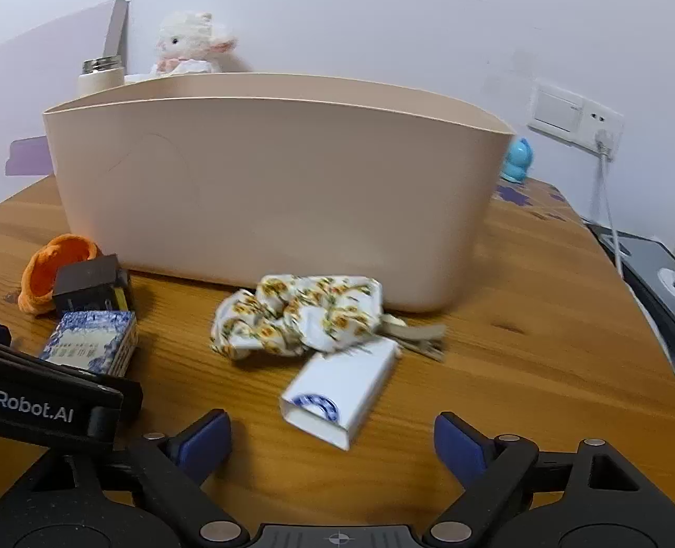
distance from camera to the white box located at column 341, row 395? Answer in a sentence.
Relative to the camera, the white box located at column 341, row 395 sits at a depth of 15.5 centimeters.
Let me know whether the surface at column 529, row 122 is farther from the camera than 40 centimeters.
Yes.
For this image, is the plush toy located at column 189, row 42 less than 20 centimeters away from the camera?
No.
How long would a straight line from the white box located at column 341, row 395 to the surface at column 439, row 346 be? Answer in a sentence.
The estimated distance from the surface at column 439, row 346 to the white box located at column 341, row 395 is 7.6 centimeters.
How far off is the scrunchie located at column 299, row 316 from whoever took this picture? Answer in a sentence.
From where the picture was taken, the scrunchie located at column 299, row 316 is about 17.7 centimeters away.
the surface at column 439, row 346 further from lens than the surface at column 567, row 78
No.
